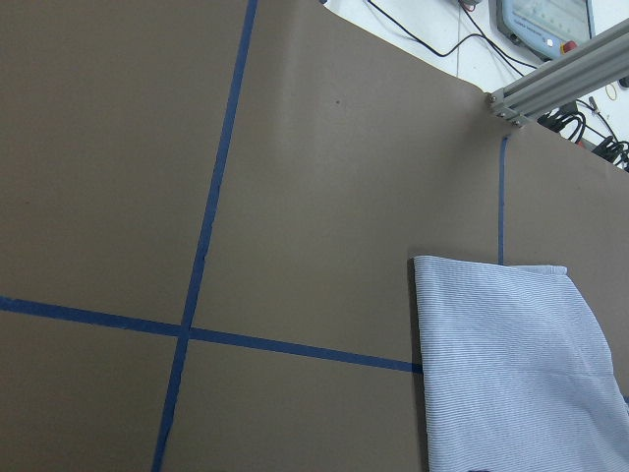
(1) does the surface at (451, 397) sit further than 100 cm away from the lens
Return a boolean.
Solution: false
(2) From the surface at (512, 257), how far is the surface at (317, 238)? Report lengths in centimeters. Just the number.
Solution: 30.6
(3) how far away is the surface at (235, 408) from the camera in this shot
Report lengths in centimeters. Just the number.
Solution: 40.9
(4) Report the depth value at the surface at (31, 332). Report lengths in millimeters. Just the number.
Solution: 346
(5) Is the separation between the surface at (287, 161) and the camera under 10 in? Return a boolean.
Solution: false
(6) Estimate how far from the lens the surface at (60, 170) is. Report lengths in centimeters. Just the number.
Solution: 37.8
